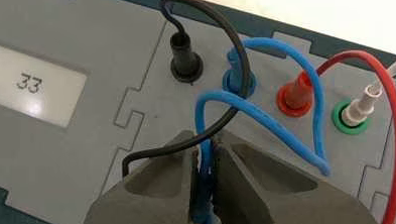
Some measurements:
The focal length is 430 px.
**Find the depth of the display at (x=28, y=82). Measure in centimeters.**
19.0 cm

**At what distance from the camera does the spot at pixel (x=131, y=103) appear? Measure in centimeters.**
18.4 cm

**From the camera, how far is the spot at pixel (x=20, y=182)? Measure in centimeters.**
18.1 cm

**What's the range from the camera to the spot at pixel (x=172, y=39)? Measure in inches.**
6.2 in

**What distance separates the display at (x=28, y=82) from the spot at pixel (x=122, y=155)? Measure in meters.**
0.055 m

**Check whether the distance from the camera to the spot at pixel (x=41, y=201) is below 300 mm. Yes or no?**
yes

